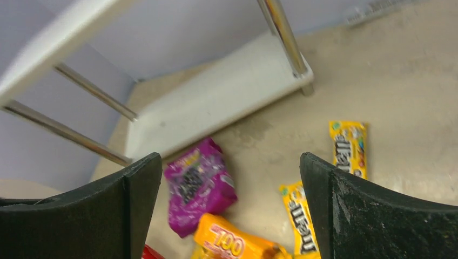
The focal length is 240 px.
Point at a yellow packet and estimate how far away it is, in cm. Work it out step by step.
Position in the image: (347, 131)
Endpoints: (333, 150), (366, 150)
Span in pixels = 366 - 333 = 33 px
Real span ≈ 5.0 cm
Distance = focal length * real span / span in pixels = 240 * 5.0 / 33 = 36.4 cm
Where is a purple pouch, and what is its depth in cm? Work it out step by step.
Position in the image: (199, 180)
Endpoints: (169, 206), (225, 168)
Span in pixels = sqrt((225 - 169)^2 + (206 - 168)^2) = 68 px
Real span ≈ 13.5 cm
Distance = focal length * real span / span in pixels = 240 * 13.5 / 68 = 47.6 cm
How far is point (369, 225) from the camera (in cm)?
7.5
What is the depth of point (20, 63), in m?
0.40
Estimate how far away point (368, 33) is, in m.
0.50
